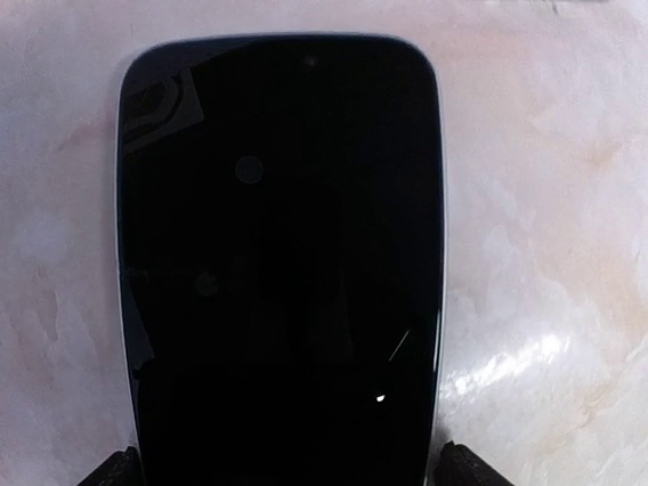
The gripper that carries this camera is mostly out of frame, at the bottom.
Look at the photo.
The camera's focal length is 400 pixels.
how much further forward from the jaw tips to the phone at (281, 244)

1.8 cm.

am I lined up on the phone to within 3 cm
A: No
B: Yes

A

